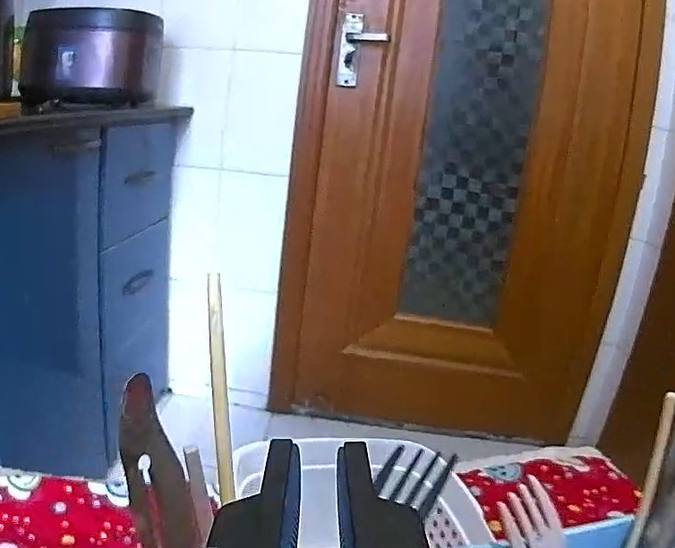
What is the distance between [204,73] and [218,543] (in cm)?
132.6

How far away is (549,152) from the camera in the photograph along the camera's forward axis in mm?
1257

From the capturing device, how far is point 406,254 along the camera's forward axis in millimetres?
1360

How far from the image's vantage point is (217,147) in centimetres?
131.0

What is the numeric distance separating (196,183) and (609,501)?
3.885 feet

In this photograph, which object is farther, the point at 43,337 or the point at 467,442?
the point at 467,442

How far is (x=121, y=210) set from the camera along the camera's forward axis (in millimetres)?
1043

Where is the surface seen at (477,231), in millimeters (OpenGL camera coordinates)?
(345, 106, -1335)

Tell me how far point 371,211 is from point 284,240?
0.224m

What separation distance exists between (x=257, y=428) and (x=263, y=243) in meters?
0.485

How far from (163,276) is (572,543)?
1.297 m

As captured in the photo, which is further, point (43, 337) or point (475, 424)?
point (475, 424)

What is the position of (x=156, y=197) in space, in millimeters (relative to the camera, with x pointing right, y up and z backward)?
(-415, 181, -1219)

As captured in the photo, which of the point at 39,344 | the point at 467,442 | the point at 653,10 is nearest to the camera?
the point at 39,344

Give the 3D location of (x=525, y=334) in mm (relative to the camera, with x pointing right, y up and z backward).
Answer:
(495, -155, -1388)

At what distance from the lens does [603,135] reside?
1.227 meters

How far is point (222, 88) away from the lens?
1266 millimetres

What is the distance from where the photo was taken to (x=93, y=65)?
3.153 ft

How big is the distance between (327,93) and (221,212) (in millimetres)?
393

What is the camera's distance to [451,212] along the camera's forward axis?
1324mm

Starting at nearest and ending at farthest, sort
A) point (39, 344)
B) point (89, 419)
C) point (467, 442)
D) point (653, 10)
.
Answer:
1. point (39, 344)
2. point (89, 419)
3. point (653, 10)
4. point (467, 442)

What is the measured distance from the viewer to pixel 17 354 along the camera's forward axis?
0.719 metres

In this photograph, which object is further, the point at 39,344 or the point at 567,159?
the point at 567,159
